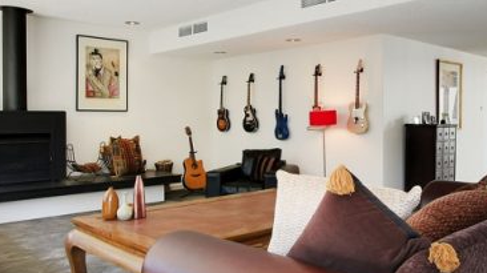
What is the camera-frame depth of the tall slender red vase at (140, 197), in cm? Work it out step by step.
Edges: (137, 175), (141, 219)
True size across the line of sight ≈ 27.6 cm
Apparent size = √((141 − 137)² + (219 − 175)²) = 44 px
Focal length ≈ 480 px
Distance = focal length × true size / apparent size = 480 × 27.6 / 44 = 301.1 cm
